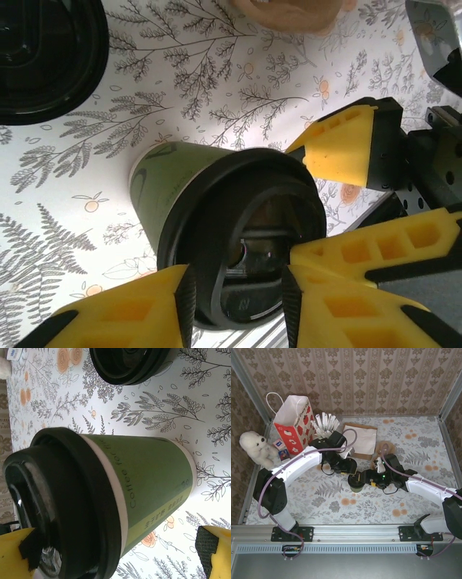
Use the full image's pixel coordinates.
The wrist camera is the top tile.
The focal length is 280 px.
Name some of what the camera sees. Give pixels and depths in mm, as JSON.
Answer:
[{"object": "black round tub", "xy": [43, 58], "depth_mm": 149}]

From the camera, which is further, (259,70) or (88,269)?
(259,70)

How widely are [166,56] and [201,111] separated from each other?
1.84 inches

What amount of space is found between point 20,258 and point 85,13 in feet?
0.501

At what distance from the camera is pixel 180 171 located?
139mm

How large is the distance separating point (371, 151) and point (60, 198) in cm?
20.5

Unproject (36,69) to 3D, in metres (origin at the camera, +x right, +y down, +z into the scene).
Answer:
(-0.105, -0.056, 0.149)

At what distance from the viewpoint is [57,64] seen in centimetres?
15.2

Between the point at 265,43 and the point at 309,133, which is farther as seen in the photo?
the point at 265,43

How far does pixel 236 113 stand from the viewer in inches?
9.35

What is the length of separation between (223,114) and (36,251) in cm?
16.3

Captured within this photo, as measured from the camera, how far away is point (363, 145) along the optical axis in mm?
181

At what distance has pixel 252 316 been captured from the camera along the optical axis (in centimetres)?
12.5

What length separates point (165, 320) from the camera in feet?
0.208

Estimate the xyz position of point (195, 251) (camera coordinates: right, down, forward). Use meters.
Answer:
(-0.015, 0.030, 0.110)

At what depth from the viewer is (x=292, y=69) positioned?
25.8 cm

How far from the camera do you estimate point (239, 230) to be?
0.103 m

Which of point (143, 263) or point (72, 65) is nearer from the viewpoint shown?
point (72, 65)
